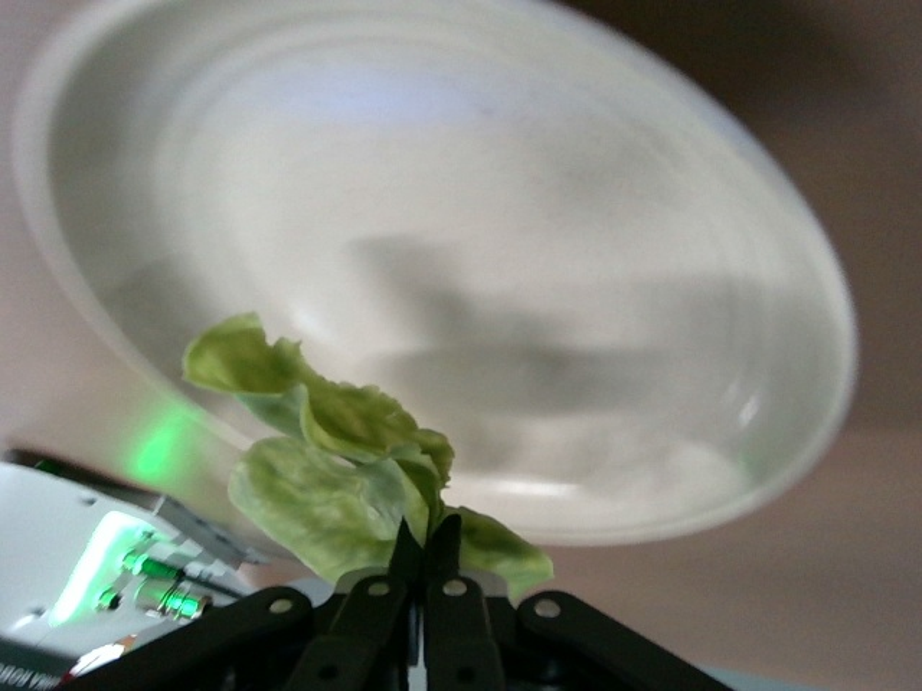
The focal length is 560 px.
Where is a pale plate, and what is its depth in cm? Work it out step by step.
Position in the image: (504, 223)
Opposite edges: (31, 88), (852, 381)
Size in the image = √((852 − 31)² + (381 − 88)²) = 872 px
Real size ≈ 21.1 cm
Depth = focal length × real size ÷ size in the image = 560 × 21.1 ÷ 872 = 13.6 cm
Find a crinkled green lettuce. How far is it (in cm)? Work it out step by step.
Position in the image: (327, 488)
Opposite edges: (298, 556), (406, 412)
Size in the image = √((406 − 298)² + (556 − 412)²) = 180 px
Real size ≈ 5.6 cm
Depth = focal length × real size ÷ size in the image = 560 × 5.6 ÷ 180 = 17.4 cm
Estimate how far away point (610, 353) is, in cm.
15.0
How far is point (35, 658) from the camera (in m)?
0.394
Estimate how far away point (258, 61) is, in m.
0.111
